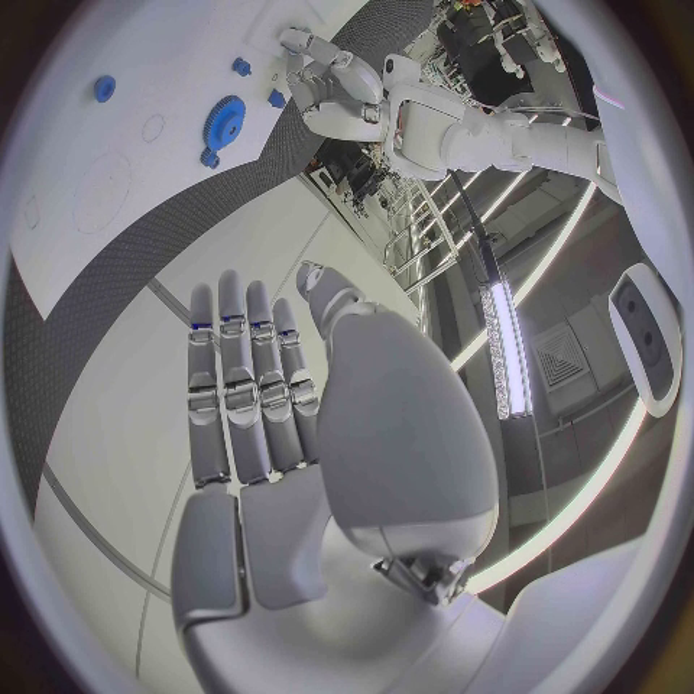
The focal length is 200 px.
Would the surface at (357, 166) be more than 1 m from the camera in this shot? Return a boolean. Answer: true
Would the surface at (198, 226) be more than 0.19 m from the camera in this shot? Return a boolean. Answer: true
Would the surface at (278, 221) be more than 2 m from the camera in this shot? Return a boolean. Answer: false
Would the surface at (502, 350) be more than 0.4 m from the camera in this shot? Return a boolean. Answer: true
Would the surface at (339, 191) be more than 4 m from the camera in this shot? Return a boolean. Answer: false
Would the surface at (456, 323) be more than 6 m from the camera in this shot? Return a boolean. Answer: false
